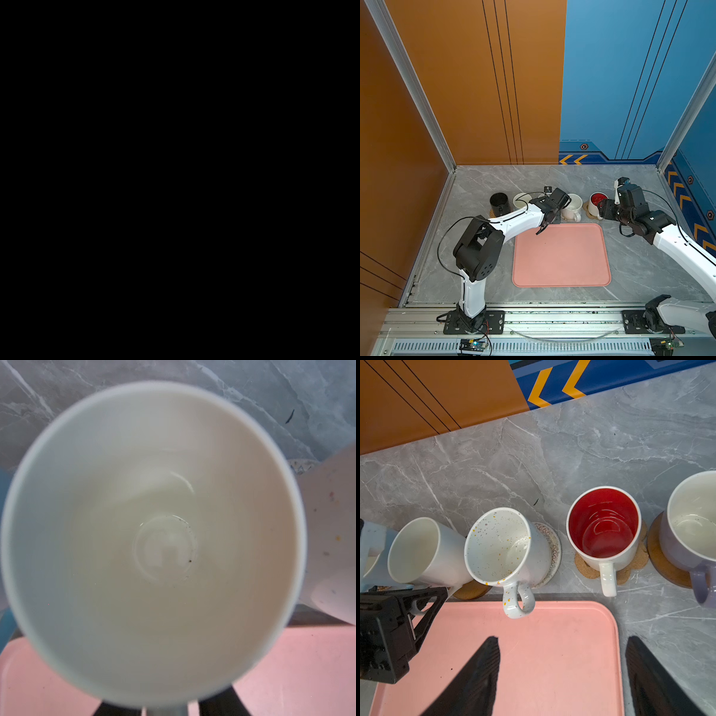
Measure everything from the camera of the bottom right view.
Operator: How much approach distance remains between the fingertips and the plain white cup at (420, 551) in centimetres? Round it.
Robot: 19
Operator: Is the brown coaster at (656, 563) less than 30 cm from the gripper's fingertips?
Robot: yes
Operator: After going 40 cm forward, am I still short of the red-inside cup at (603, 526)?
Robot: no
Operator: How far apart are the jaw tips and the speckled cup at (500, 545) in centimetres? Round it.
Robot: 24
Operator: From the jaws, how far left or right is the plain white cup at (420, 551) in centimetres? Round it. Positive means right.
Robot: -21
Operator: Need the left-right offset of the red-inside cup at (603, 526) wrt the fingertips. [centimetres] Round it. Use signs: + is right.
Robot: 6
